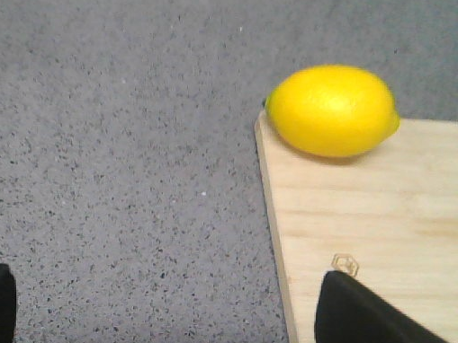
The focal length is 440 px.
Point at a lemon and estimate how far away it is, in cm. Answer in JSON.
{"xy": [330, 109], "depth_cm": 29.6}
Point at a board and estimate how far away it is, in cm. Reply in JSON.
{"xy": [372, 215], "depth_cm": 31.5}
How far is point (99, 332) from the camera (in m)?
0.267
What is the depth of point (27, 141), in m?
0.344
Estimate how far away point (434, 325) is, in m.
0.273
